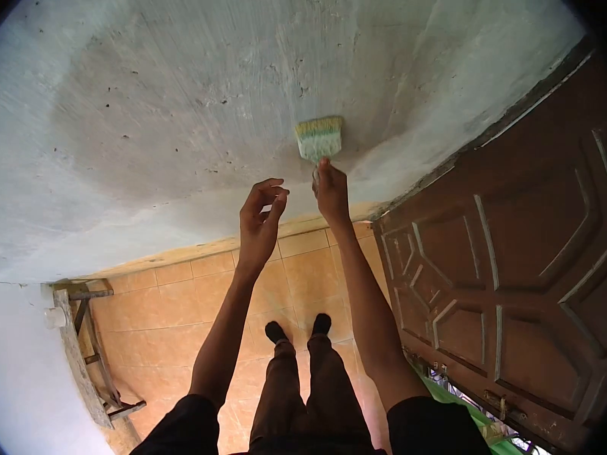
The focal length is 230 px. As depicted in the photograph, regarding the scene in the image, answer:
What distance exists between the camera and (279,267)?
1.407 m

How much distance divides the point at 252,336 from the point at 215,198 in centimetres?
107.7

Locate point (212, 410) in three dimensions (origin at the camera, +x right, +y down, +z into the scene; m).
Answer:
(-0.158, 0.324, 0.296)

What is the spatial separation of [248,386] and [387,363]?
134.5 centimetres

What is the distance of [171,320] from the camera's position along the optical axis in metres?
1.333

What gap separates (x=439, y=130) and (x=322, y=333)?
122.6cm

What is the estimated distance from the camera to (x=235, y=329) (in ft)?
1.137

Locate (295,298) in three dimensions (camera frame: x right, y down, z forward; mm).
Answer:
(-46, 421, 1353)

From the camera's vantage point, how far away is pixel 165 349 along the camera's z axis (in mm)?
1297

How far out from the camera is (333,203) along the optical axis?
40.9 centimetres

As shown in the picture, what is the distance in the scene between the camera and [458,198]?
0.598m

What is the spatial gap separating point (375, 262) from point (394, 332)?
1182mm

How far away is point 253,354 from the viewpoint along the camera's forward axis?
1301 millimetres

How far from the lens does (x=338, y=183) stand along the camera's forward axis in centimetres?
41.8

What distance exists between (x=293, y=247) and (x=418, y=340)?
901 millimetres

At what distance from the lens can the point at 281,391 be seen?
0.698m

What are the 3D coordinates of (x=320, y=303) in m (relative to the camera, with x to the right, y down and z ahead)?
(0.104, 0.443, 1.318)

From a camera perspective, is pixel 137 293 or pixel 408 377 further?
pixel 137 293

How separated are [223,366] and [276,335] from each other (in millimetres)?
1084
